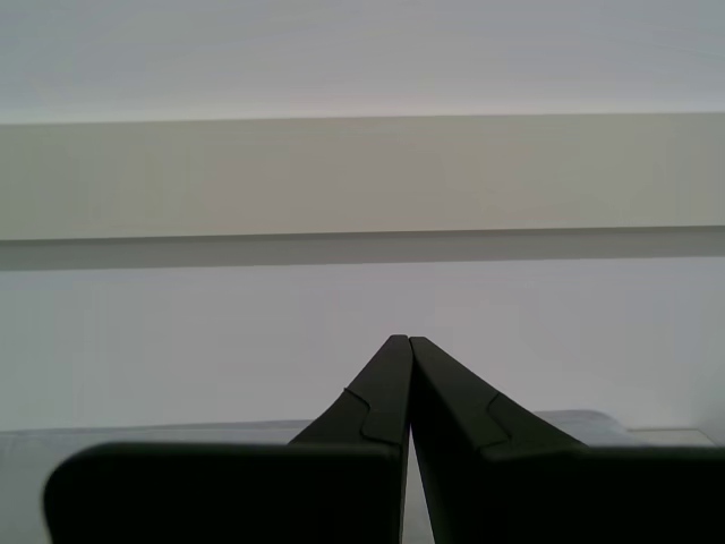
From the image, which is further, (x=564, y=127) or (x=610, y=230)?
(x=610, y=230)

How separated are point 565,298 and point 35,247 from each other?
25.34 inches

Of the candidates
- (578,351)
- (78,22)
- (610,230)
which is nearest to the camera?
(78,22)

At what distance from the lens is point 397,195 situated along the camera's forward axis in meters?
0.46

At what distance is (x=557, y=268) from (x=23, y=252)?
0.64m

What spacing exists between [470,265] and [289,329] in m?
0.24

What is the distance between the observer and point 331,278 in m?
0.54

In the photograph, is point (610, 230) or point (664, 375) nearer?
point (610, 230)

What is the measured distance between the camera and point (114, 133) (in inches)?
17.43

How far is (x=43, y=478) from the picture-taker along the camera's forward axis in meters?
0.52

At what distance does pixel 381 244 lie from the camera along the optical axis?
1.710 feet

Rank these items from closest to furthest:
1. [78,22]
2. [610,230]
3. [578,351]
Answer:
[78,22], [610,230], [578,351]

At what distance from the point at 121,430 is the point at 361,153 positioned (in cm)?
49.5

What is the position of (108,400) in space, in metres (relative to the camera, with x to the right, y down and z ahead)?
(-0.352, 0.169, 0.585)

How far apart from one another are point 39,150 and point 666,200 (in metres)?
0.66

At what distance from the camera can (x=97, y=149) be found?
445mm

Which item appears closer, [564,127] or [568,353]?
[564,127]

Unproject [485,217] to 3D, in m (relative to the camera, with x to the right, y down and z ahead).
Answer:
(0.122, -0.061, 0.470)

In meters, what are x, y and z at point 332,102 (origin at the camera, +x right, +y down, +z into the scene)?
(-0.040, -0.177, 0.454)

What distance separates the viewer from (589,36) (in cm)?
43.7

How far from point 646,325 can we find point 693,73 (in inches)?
11.57

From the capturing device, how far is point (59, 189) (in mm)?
459

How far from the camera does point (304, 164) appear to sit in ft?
1.47
